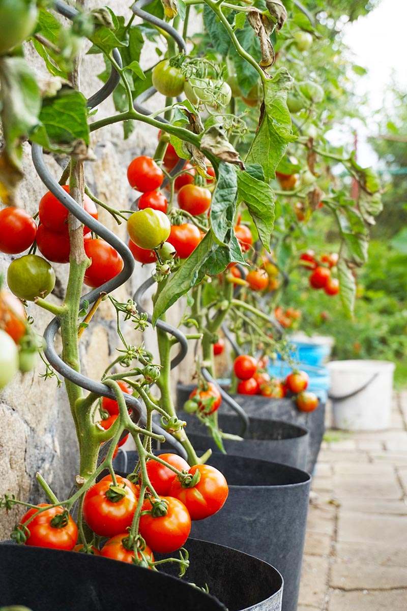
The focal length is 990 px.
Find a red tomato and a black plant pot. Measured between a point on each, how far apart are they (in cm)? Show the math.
Red tomato: pixel (202, 492), depth ≈ 129.9 cm
Black plant pot: pixel (262, 430), depth ≈ 187.9 cm
Offset across the image ≈ 11.3 cm
Depth offset = 187.9 - 129.9 = 58.0 cm
Total distance = √(offset across the image² + depth offset²) = √(11.3² + 58.0²) = 59.1 cm
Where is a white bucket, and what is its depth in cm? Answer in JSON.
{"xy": [361, 394], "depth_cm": 360.0}
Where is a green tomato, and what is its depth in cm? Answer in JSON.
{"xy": [30, 277], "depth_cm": 124.9}
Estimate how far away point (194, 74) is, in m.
1.430
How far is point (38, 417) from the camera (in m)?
1.561
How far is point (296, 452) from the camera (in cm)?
172.9
